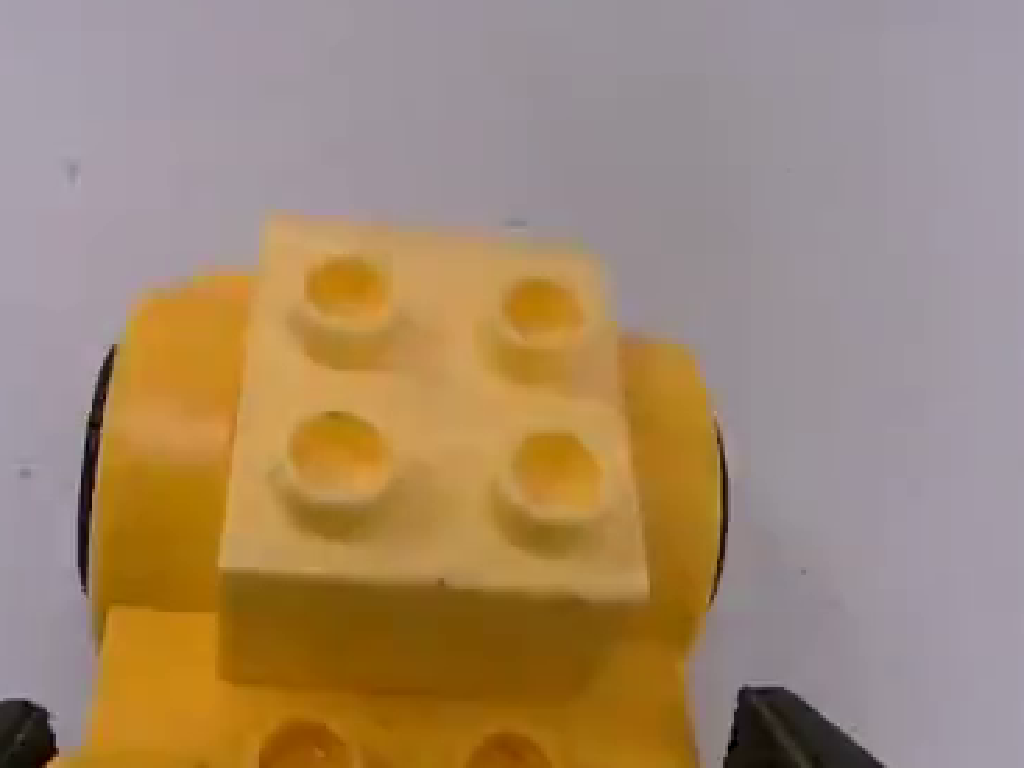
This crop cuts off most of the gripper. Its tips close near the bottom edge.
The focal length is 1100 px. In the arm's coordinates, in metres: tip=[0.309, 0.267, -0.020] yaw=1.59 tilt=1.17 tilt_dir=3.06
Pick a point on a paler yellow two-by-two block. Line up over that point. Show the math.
Paler yellow two-by-two block: at (436, 618)
Spot straight below the gripper: (404, 758)
Offset right in the picture ≈ -0.001 m
Offset up in the picture ≈ 0.004 m
Picture right, in the arm's axes = (cos(yaw), sin(yaw)) = (cos(1.59), sin(1.59)) = (-0.019, 1.000)
Picture up, in the arm's axes = (-sin(yaw), cos(yaw)) = (-1.000, -0.019)
Move = offset right × picture right + offset up × picture up = -0.001 × (-0.019, 1.000) + 0.004 × (-1.000, -0.019) = (-0.004, -0.001) m
Goal = tip + move = (0.309, 0.267) + (-0.004, -0.001) = (0.305, 0.266) m
Distance to move = √((-0.004)² + (-0.001)²) = 0.004 m
Already lined up (within 0.02 m)? 0.004 < 0.02, so yes
